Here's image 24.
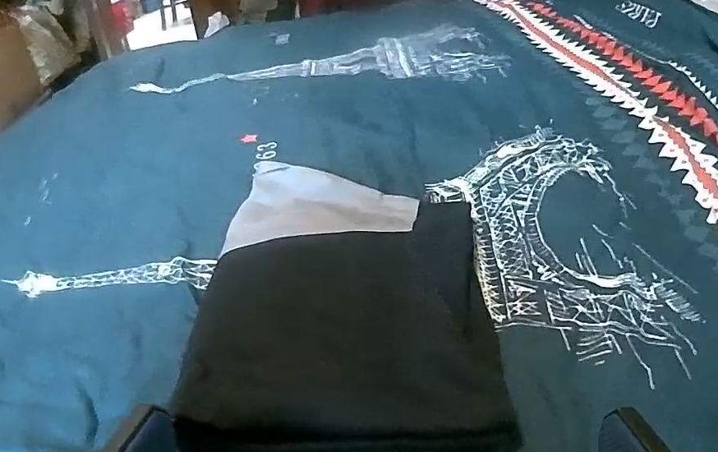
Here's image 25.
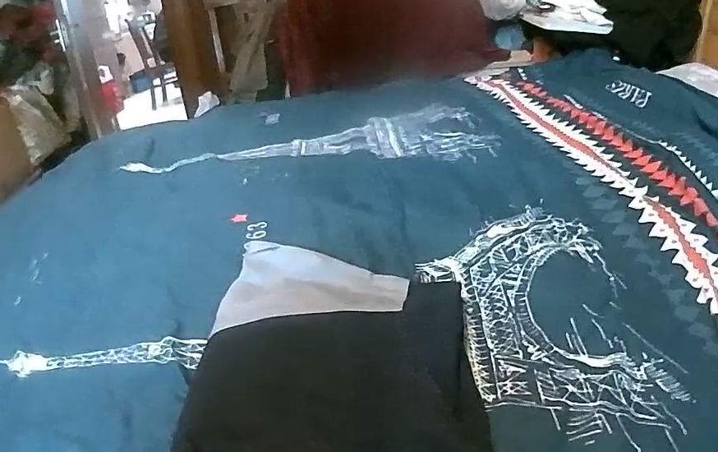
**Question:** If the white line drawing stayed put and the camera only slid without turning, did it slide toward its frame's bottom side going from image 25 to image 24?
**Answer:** yes

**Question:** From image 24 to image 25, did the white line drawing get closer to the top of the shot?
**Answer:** no

